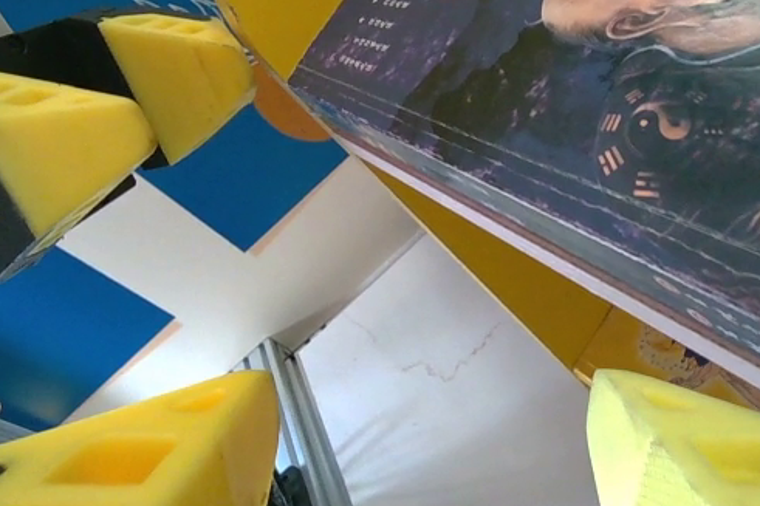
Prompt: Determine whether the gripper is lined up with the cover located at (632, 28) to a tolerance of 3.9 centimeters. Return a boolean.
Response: false

